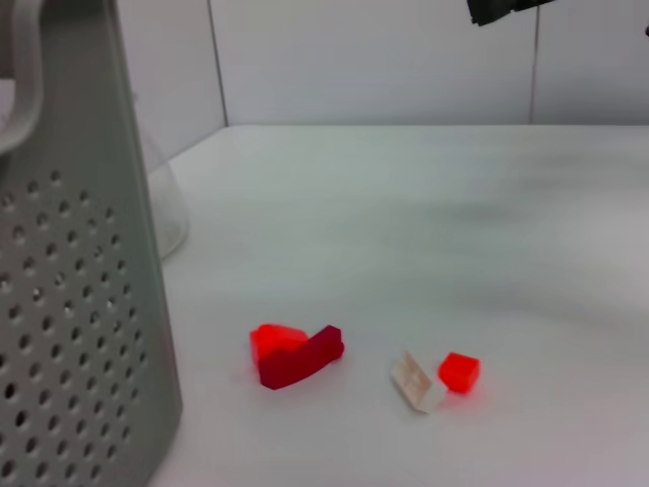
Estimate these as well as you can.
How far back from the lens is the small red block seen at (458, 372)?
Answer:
~29.9 centimeters
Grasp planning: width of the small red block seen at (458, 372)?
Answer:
~1.9 centimeters
